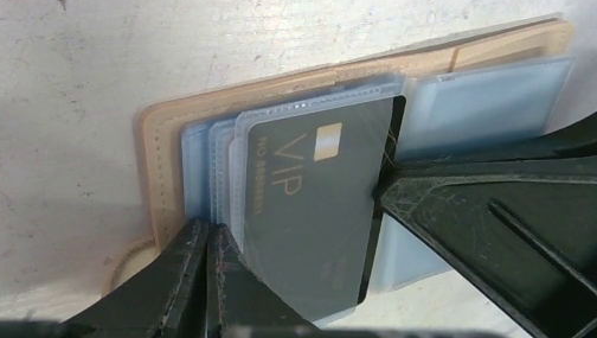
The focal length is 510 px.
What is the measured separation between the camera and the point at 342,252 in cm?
18.5

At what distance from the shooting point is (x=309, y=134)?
5.92 inches

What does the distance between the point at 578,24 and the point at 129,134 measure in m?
0.175

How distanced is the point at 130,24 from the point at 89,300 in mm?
83

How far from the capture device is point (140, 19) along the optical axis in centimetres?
11.3

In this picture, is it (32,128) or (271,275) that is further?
(271,275)

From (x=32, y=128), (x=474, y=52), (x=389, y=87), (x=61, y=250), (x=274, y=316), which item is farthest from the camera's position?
(x=474, y=52)

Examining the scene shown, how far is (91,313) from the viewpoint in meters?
0.077

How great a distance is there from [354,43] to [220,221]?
0.064 meters

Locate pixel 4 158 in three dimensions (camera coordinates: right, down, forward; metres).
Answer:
(-0.068, -0.003, 0.111)

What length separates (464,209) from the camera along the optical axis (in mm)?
176

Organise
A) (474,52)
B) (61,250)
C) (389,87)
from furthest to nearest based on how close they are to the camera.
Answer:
(474,52), (389,87), (61,250)

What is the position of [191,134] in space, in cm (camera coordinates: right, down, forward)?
(-2.8, -0.9, 13.3)

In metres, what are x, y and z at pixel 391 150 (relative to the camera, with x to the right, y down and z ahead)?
(0.029, -0.006, 0.173)

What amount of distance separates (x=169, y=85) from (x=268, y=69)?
28 mm

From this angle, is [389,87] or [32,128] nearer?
[32,128]

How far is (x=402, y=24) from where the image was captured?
15.8cm

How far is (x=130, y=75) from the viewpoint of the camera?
118 mm

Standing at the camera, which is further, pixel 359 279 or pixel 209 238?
pixel 359 279

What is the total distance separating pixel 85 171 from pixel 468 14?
128 millimetres

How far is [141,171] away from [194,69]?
0.031 meters

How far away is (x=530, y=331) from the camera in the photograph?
182 mm

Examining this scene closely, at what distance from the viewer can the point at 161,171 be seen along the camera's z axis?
0.136 m
